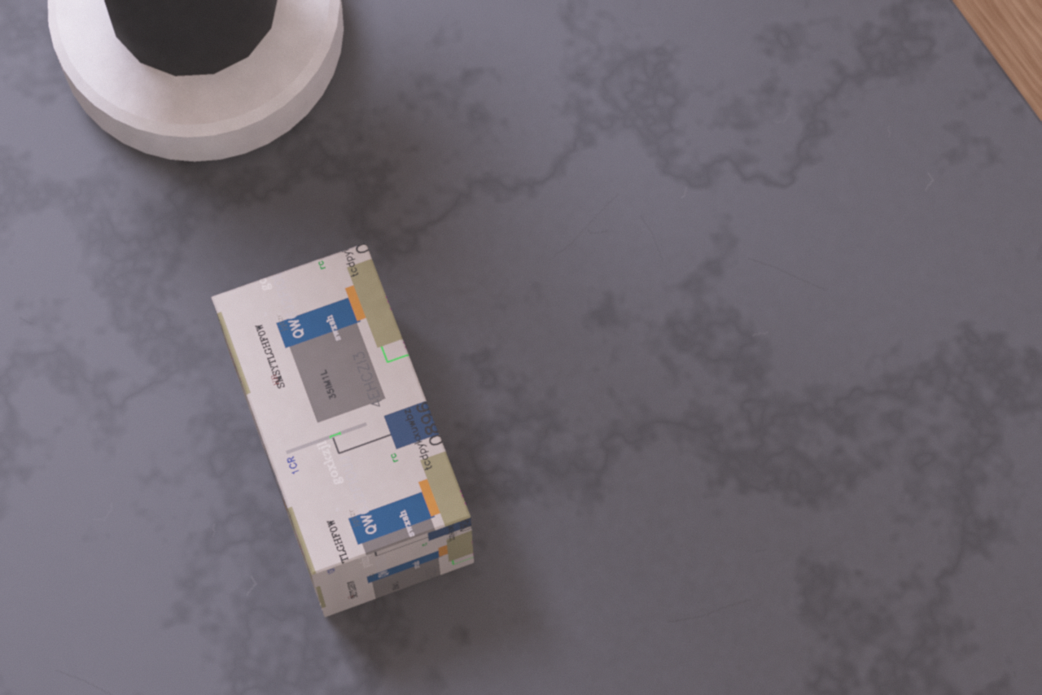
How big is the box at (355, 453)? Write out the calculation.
Real size ≈ 14.0 cm
Edge pixels: (289, 269), (404, 587)
Size in pixels = sqrt((404 - 289)^2 + (587 - 269)^2) = 338 px
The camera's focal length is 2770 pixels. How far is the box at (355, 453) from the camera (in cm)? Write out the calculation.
Distance = focal length * real size / size in pixels = 2770 * 14.0 / 338 = 114.7 cm
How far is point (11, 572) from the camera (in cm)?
115.4
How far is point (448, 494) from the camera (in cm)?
108.7
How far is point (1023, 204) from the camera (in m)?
1.206
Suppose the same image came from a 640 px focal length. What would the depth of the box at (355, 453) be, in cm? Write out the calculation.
Distance = focal length * real size / size in pixels = 640 * 14.0 / 338 = 26.5 cm
